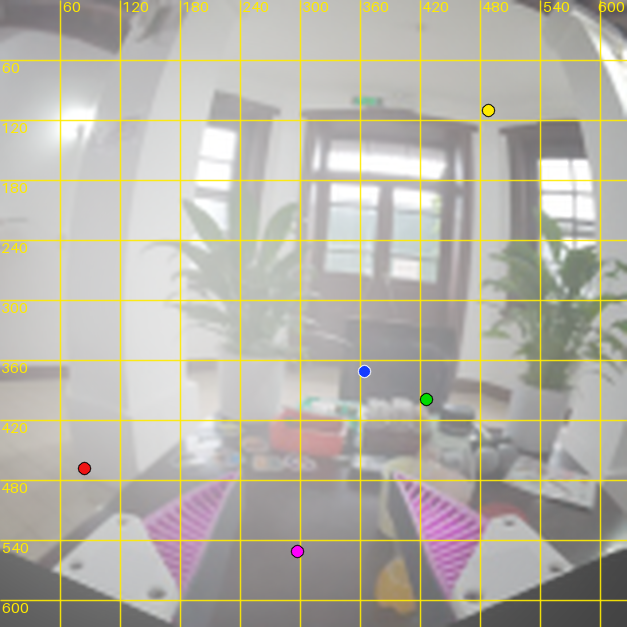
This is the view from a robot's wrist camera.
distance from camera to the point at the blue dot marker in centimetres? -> 119.6
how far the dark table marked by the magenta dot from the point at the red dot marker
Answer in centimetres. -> 162.2
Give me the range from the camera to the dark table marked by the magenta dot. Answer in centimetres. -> 35.4
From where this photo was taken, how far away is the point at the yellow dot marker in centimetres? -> 293.7
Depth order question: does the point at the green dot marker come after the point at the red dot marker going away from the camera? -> nope
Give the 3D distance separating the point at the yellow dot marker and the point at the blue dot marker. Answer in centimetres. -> 356.5
